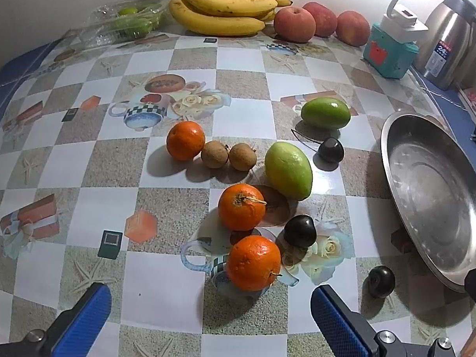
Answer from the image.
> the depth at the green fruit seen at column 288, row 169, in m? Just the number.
0.182
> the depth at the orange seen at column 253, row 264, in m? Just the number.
0.150
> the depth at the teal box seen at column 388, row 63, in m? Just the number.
0.261
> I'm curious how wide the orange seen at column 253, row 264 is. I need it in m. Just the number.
0.037
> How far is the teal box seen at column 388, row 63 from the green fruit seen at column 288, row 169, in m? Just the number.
0.338
